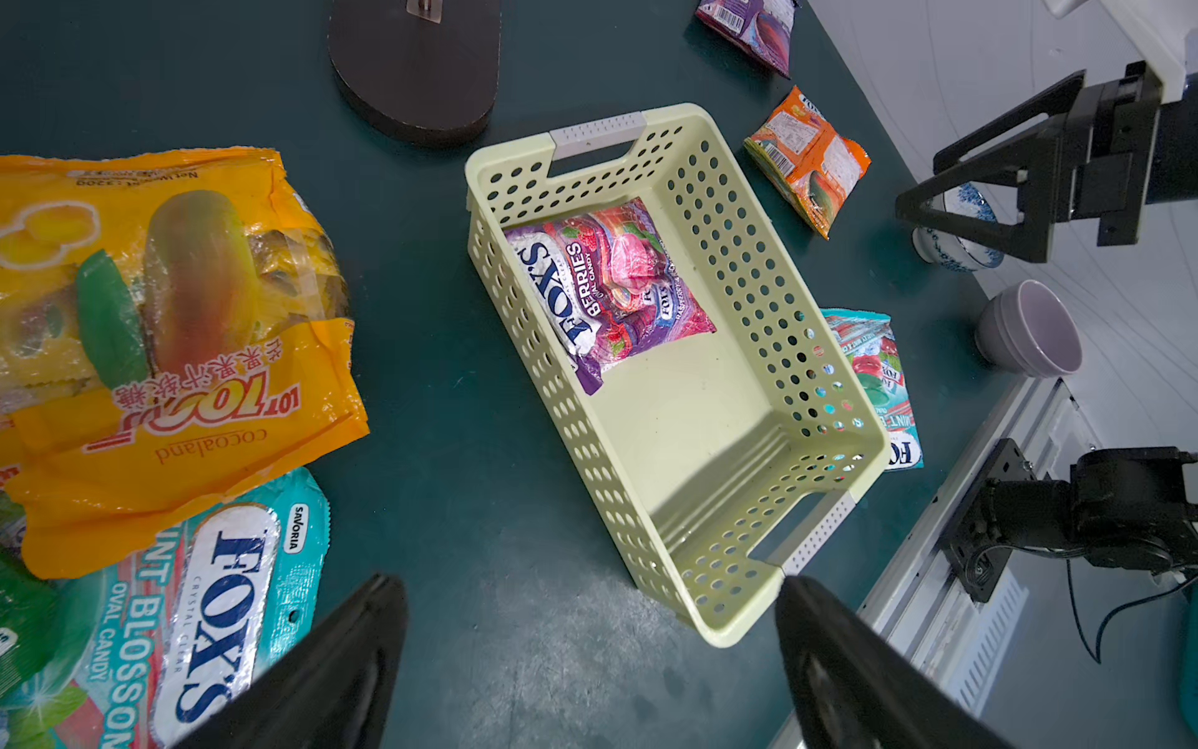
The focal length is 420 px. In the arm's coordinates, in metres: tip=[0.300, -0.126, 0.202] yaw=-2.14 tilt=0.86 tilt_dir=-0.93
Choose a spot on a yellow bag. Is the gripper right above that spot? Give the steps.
Yellow bag: pixel (176, 329)
Where the gripper would land: (476, 542)
Error right in the image ≈ -0.151 m
Error up in the image ≈ 0.093 m
Image right, in the arm's axes = (cos(yaw), sin(yaw)) = (cos(-2.14), sin(-2.14)) = (-0.539, -0.842)
Image up, in the arm's axes = (-sin(yaw), cos(yaw)) = (0.842, -0.539)
Move = error right · image right + error up · image up = -0.151 · (-0.539, -0.842) + 0.093 · (0.842, -0.539) = (0.160, 0.077) m
Goal = tip + move = (0.300, -0.126) + (0.160, 0.077) = (0.460, -0.049) m
Length of the move = √(0.160² + 0.077²) = 0.178 m
Lined up (within 0.02 m)? 0.178 ≥ 0.02, so no
